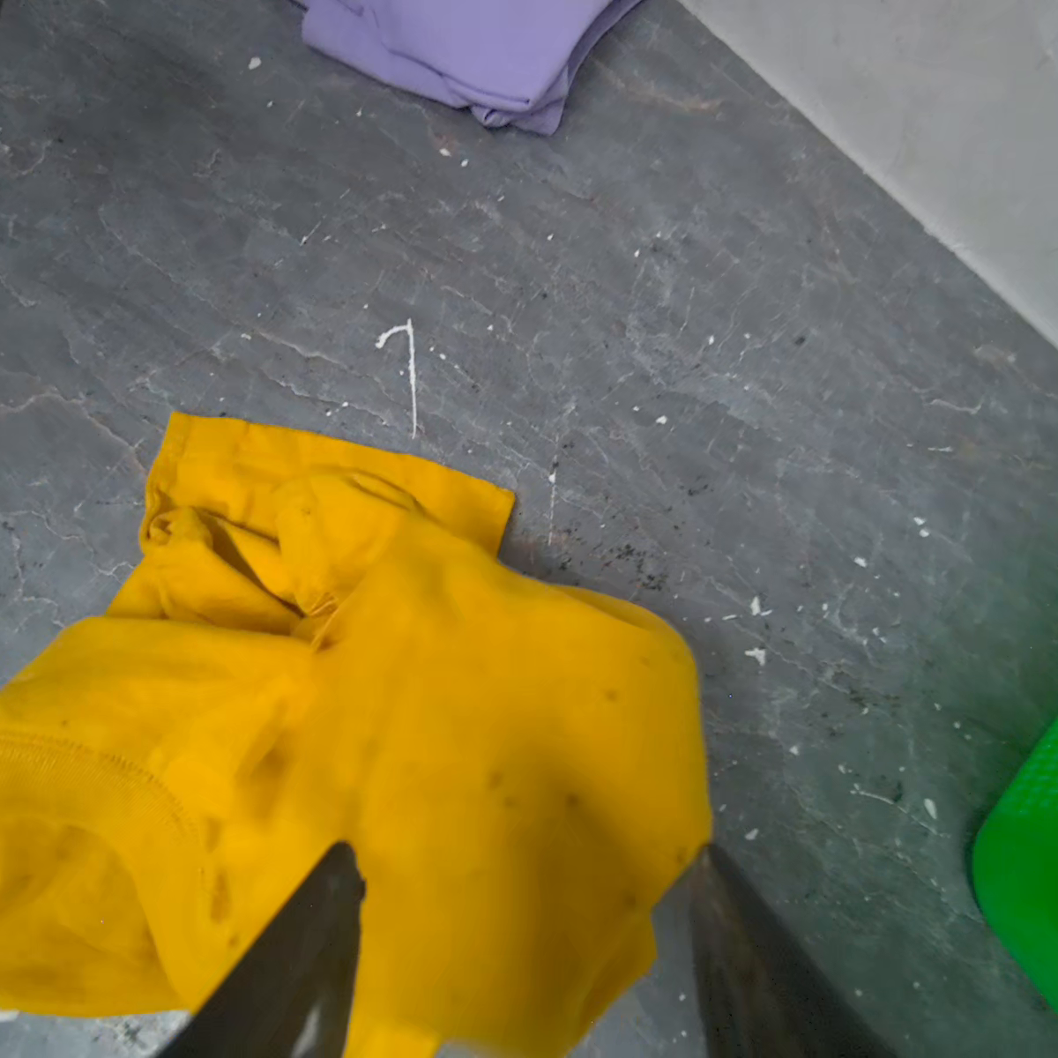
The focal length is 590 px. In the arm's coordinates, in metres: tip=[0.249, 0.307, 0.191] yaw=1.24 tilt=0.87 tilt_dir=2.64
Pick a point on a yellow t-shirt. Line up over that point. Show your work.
Yellow t-shirt: at (320, 681)
Spot straight below the gripper: (459, 820)
Gap right in the picture ≈ -0.059 m
Gap up in the picture ≈ 0.045 m
Picture right, in the arm's axes = (cos(yaw), sin(yaw)) = (cos(1.24), sin(1.24)) = (0.325, 0.946)
Picture up, in the arm's axes = (-sin(yaw), cos(yaw)) = (-0.946, 0.325)
Move = gap right × picture right + gap up × picture up = -0.059 × (0.325, 0.946) + 0.045 × (-0.946, 0.325) = (-0.062, -0.041) m
Goal = tip + move = (0.249, 0.307) + (-0.062, -0.041) = (0.187, 0.266) m
Distance to move = √((-0.062)² + (-0.041)²) = 0.074 m
Lined up to begin with (within 0.02 m)? 0.074 ≥ 0.02, so no
